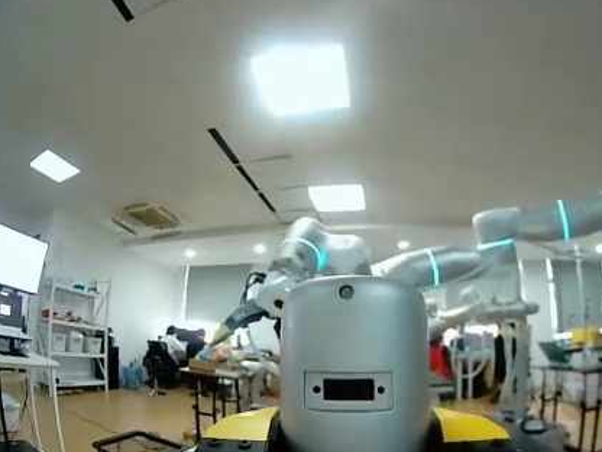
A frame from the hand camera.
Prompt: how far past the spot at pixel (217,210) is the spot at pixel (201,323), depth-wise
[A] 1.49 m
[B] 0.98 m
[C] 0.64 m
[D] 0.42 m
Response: [A] 1.49 m

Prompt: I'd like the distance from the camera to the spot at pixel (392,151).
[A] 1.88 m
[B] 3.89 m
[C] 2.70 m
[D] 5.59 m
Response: [C] 2.70 m

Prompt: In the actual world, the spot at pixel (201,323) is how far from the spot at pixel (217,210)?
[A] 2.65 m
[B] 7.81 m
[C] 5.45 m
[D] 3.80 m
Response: [A] 2.65 m

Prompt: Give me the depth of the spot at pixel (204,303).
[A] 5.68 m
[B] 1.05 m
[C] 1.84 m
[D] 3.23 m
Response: [A] 5.68 m

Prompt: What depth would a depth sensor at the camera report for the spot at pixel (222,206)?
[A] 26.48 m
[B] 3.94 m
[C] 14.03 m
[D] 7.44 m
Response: [B] 3.94 m

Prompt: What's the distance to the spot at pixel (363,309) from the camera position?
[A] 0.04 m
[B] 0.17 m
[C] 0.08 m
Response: [C] 0.08 m

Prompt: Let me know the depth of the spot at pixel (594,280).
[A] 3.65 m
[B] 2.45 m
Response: [A] 3.65 m

